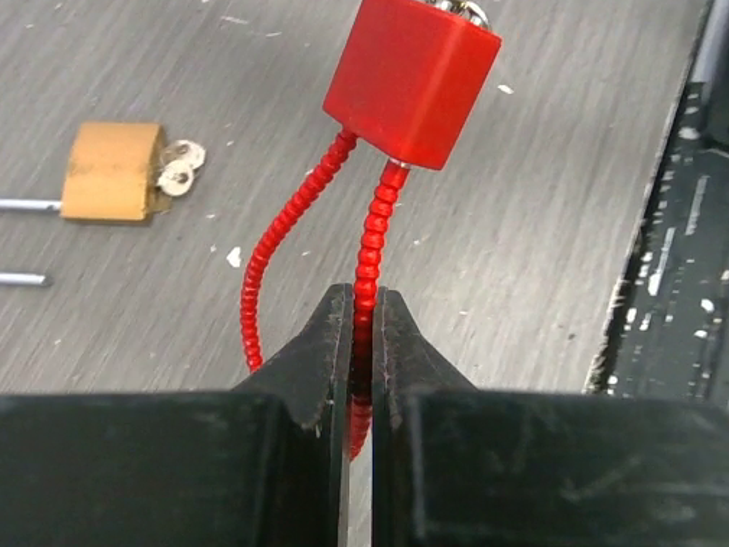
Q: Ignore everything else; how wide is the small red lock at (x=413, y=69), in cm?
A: 3.1 centimeters.
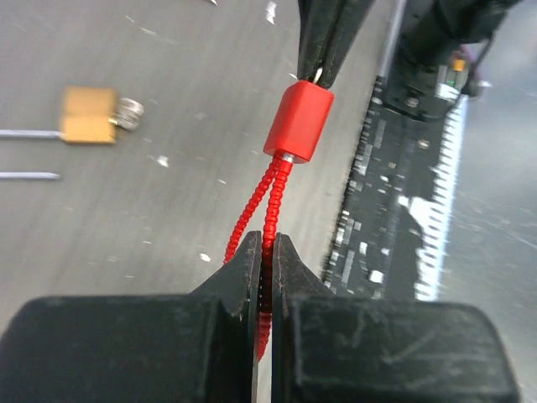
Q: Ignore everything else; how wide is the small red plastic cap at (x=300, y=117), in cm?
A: 1.9 centimeters.
